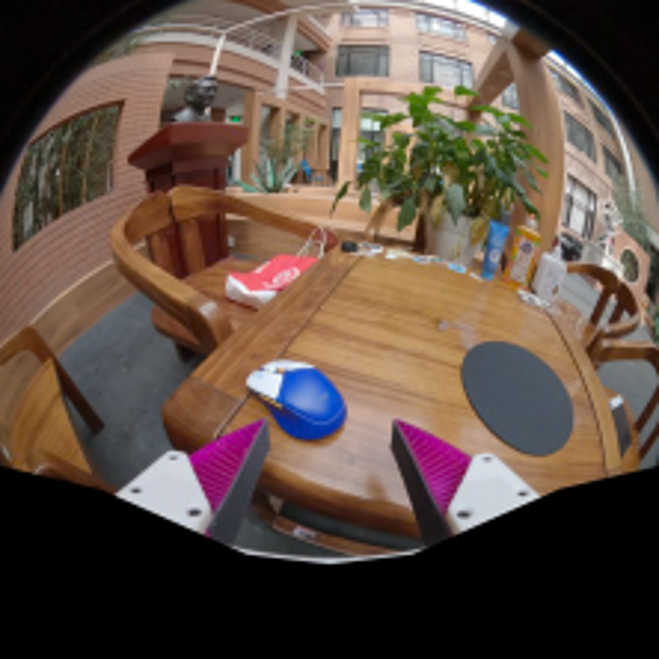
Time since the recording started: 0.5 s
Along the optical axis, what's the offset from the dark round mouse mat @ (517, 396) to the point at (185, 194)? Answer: 496 mm
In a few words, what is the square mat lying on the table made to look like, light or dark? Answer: Dark, but it's round, not square.
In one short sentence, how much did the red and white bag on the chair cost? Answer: The photo can't tell us what the bag cost.
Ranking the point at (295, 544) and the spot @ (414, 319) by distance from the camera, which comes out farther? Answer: The point at (295, 544)
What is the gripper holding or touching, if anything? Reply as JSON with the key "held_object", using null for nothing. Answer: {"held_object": null}
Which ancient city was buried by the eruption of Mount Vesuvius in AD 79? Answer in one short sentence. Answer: Pompeii was buried by that eruption.
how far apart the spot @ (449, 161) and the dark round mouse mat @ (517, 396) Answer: 949 mm
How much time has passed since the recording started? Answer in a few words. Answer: 0.5 s
